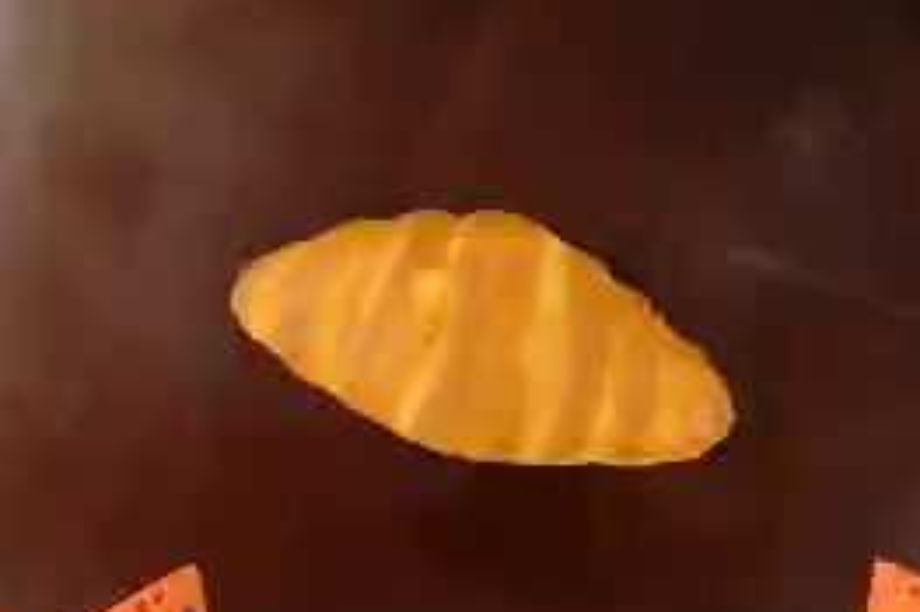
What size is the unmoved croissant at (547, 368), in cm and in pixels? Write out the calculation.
True size ≈ 12.8 cm
Edge pixels: (297, 244), (707, 448)
Apparent size = √((707 − 297)² + (448 − 244)²) = 458 px
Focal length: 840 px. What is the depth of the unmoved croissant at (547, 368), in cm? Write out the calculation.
Distance = focal length × true size ÷ apparent size = 840 × 12.8 ÷ 458 = 23.5 cm
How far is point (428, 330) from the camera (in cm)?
21.7
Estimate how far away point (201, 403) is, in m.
0.26
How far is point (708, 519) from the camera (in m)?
0.26
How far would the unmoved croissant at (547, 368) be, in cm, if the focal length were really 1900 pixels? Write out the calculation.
Distance = focal length × true size ÷ apparent size = 1900 × 12.8 ÷ 458 = 53.1 cm
